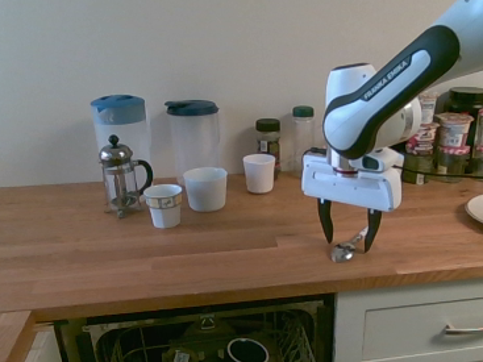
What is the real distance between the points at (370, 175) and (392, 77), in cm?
24.0
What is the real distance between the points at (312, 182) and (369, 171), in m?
0.134
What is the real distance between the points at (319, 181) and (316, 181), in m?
0.006
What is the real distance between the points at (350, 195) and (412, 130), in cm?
18.0
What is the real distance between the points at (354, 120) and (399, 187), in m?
0.217
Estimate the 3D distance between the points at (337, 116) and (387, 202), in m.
0.219
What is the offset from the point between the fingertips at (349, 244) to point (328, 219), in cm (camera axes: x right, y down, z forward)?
-4.3, -5.0, -0.8
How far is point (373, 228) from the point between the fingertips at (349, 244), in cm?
7.7
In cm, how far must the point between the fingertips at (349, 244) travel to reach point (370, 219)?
8.8
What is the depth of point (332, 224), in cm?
106.4
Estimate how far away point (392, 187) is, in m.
0.930
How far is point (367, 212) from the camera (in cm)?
98.9
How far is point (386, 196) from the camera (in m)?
0.944
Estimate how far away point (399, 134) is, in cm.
84.2
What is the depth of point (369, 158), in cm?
91.9
